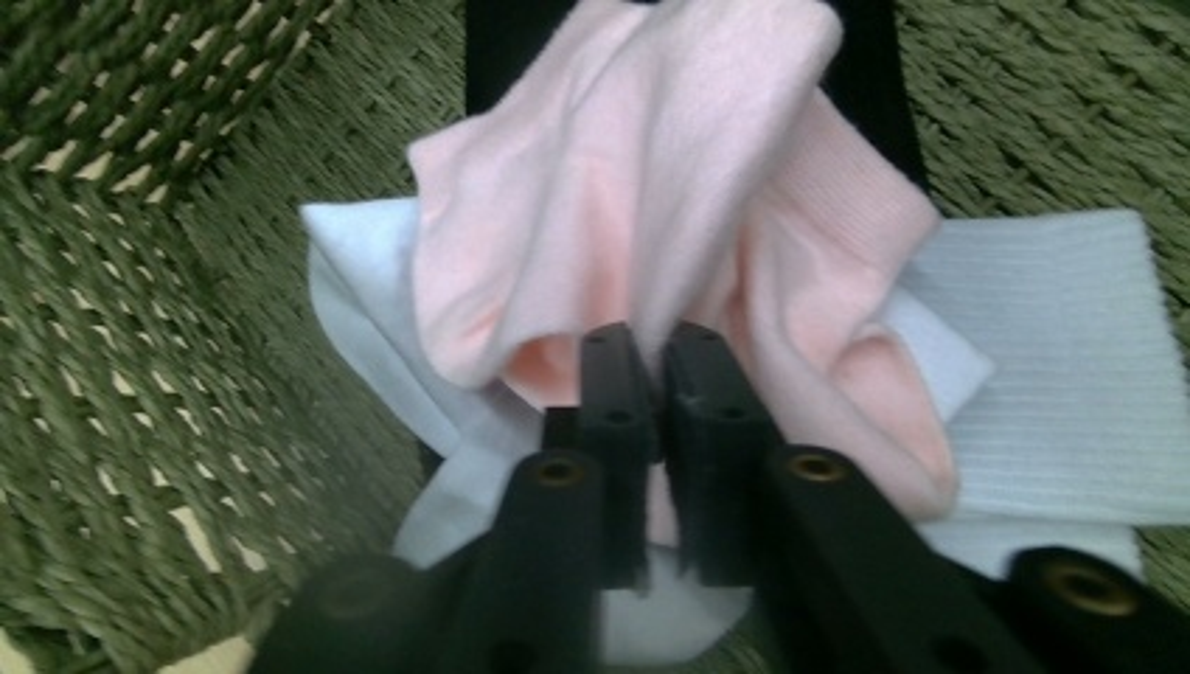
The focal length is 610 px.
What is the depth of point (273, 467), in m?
0.159
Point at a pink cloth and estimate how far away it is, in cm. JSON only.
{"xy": [753, 183], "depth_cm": 9.7}
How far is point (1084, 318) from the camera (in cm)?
13.5
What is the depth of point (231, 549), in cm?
12.9
